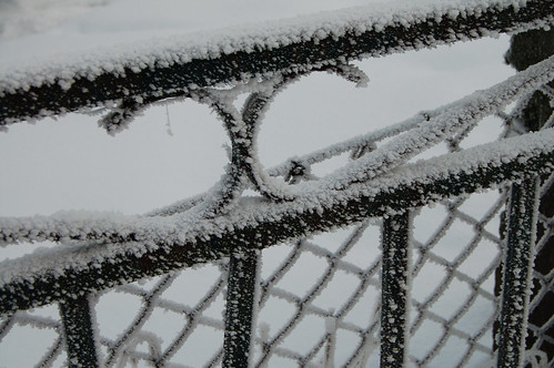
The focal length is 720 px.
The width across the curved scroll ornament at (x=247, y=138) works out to 4.9 in.
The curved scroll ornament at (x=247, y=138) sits 21.8 in from the camera.
